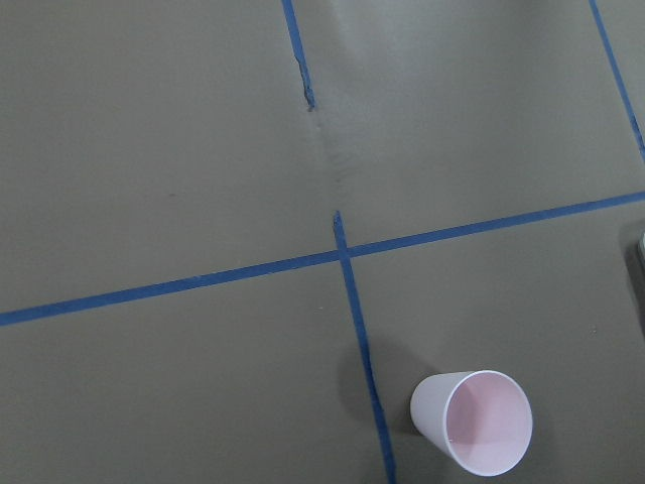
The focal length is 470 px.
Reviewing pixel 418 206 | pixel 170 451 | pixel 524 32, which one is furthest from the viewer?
pixel 524 32

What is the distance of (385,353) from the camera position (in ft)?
1.414

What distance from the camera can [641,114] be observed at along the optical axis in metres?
0.570

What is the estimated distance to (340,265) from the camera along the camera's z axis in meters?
0.436

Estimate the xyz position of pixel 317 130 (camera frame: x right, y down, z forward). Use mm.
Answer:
(-5, -111, 456)

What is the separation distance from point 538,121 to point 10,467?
1.939 ft

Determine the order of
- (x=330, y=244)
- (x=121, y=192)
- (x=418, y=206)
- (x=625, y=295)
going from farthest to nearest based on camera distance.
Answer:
(x=625, y=295) > (x=418, y=206) > (x=330, y=244) > (x=121, y=192)

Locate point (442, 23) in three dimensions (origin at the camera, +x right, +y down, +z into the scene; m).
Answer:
(0.133, -0.245, 0.520)

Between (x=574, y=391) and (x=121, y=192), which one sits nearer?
(x=121, y=192)

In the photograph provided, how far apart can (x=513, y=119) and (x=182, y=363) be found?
42.4 cm

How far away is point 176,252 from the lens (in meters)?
0.401

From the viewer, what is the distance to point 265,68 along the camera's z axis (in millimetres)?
455

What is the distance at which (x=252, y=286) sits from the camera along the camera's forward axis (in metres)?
0.412

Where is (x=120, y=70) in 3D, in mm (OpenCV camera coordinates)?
(-181, -156, 419)

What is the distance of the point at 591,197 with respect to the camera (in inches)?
20.66

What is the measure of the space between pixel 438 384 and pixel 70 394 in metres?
0.293

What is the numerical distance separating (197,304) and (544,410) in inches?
13.76

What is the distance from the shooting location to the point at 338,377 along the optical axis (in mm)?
416

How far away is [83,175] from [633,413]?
0.581 m

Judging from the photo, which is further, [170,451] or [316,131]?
[316,131]

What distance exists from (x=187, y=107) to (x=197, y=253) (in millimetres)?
136

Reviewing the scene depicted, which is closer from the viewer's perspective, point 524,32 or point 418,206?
point 418,206

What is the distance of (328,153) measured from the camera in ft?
1.490
